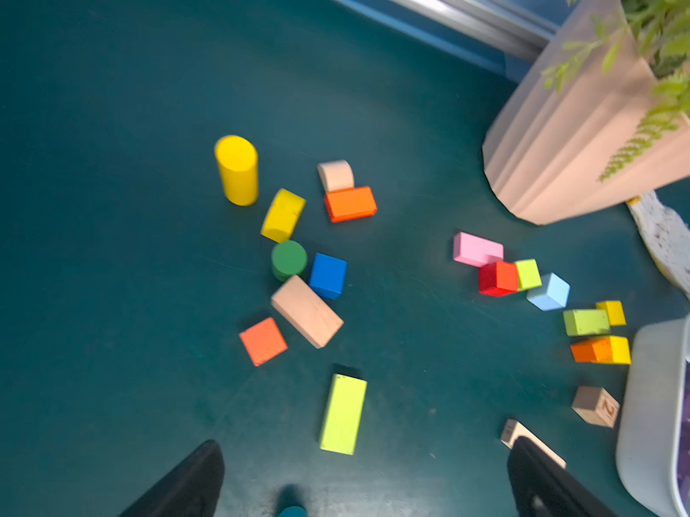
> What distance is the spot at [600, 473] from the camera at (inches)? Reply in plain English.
The spot at [600, 473] sits 12.1in from the camera.
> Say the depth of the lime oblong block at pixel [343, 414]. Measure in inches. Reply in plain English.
Looking through the camera, the lime oblong block at pixel [343, 414] is about 9.7in away.
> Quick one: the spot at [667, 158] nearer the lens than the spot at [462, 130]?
yes
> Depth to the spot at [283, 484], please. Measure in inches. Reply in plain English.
Measured from the camera, the spot at [283, 484] is 9.3in away.
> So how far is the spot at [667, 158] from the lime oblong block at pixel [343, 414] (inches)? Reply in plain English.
The actual distance between the spot at [667, 158] and the lime oblong block at pixel [343, 414] is close to 13.3in.
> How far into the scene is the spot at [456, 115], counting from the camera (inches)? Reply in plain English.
The distance between the camera and the spot at [456, 115] comes out to 15.7in.
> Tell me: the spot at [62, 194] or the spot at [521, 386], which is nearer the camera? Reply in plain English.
Between the spot at [62, 194] and the spot at [521, 386], the one more in the foreground is the spot at [62, 194].
